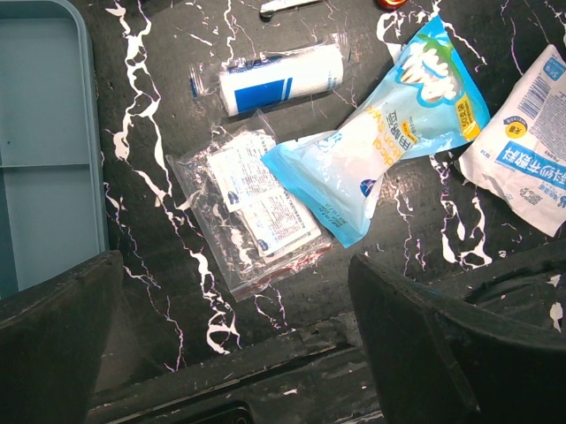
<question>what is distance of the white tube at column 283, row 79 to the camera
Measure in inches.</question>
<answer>10.1 in</answer>
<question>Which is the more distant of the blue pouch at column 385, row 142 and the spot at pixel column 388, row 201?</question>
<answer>the spot at pixel column 388, row 201</answer>
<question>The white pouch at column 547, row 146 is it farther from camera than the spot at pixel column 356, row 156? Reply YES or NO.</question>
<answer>YES</answer>
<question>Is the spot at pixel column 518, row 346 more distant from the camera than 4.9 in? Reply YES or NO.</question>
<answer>NO</answer>
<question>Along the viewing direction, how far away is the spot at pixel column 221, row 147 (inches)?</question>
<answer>11.0 in</answer>
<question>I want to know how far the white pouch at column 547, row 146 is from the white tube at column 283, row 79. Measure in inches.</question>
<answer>8.2 in</answer>
